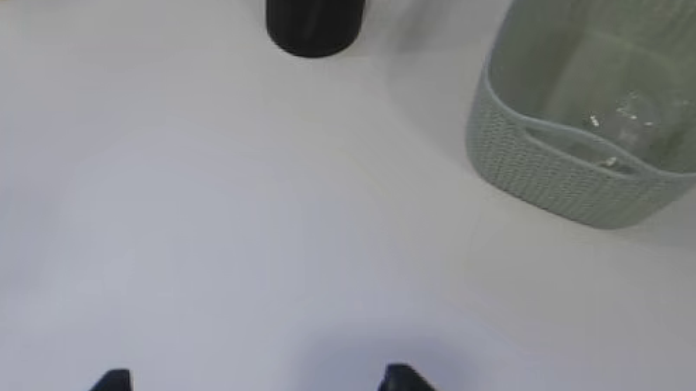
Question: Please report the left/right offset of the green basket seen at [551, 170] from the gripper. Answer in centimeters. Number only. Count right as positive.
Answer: 19.5

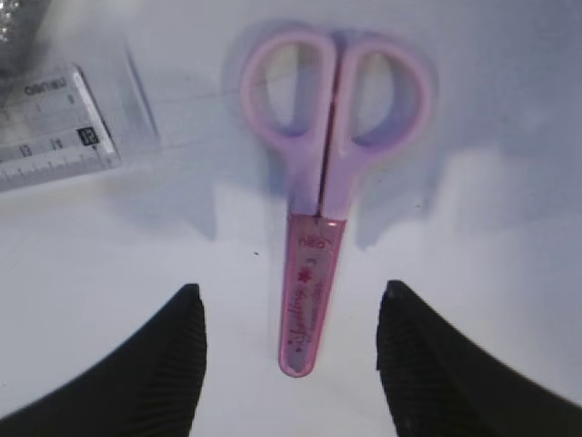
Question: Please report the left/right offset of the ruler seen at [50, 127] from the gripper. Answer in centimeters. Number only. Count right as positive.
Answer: -6.6

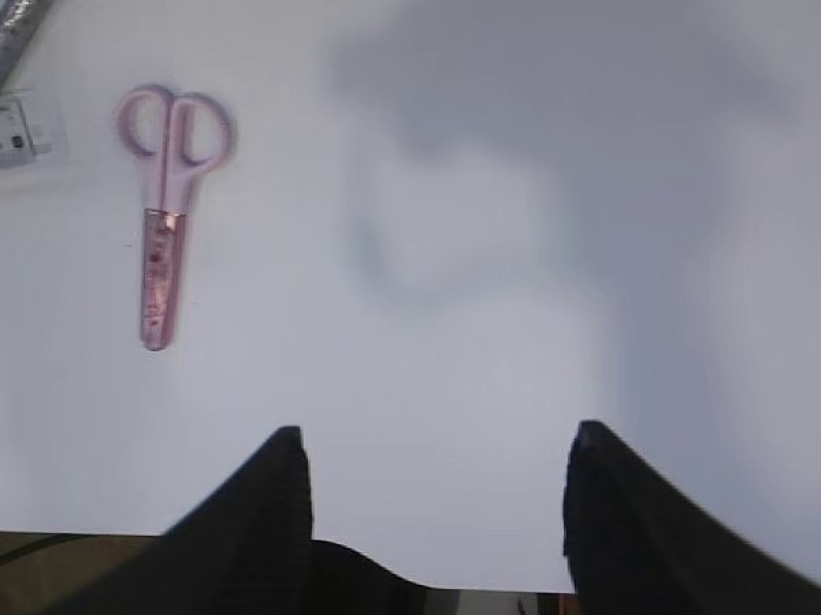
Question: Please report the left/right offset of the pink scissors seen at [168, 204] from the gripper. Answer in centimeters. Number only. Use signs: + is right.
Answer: -11.8

